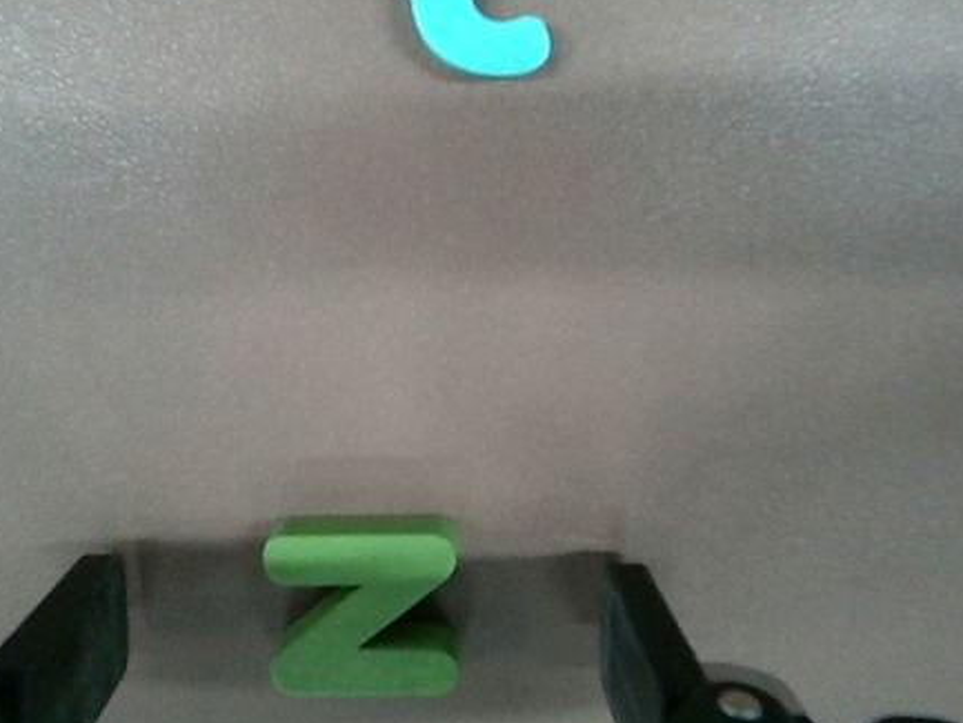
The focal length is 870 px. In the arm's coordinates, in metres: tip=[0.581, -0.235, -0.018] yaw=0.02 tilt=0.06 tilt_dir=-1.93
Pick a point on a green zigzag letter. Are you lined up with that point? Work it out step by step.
Green zigzag letter: at (350, 650)
Where the gripper would land: (364, 606)
Gap right in the image ≈ 0.000 m
Gap up in the image ≈ 0.003 m
Image right, in the arm's axes = (cos(yaw), sin(yaw)) = (cos(0.02), sin(0.02)) = (1.000, 0.020)
Image up, in the arm's axes = (-sin(yaw), cos(yaw)) = (-0.020, 1.000)
Move = gap right × image right + gap up × image up = 0.000 × (1.000, 0.020) + 0.003 × (-0.020, 1.000) = (0.000, 0.003) m
New position = tip + move = (0.581, -0.235) + (0.000, 0.003) = (0.581, -0.232) m
Length of the move = √(0.000² + 0.003²) = 0.003 m
Lined up (within 0.02 m)? 0.003 < 0.02, so yes
